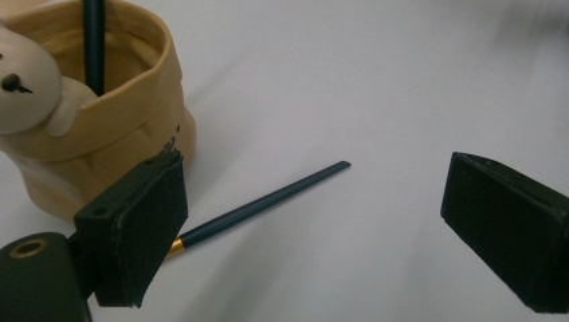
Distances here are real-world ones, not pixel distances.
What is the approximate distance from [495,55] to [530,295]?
0.286m

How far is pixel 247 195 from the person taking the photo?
0.560 feet

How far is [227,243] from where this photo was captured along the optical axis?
15.4 cm

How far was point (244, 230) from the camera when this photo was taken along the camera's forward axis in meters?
0.159

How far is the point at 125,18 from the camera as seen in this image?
13.4cm

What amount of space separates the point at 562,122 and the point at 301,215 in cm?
23.5

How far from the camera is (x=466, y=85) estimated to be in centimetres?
24.9

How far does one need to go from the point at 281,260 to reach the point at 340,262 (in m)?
0.032

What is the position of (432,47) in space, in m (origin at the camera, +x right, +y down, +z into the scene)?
(0.140, -0.107, 0.273)

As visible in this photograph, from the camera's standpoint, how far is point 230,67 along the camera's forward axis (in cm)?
22.8

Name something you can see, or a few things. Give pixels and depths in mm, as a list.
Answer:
- dark pencil (265, 204): 164 mm

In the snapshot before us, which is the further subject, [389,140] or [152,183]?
[389,140]

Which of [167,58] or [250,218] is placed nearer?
[167,58]

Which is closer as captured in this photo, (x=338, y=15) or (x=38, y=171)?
(x=38, y=171)

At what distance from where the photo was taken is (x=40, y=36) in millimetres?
125

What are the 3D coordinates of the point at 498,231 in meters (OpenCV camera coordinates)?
(0.056, 0.018, 0.076)

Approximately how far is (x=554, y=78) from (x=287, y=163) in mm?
269

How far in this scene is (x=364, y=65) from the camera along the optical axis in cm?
24.8
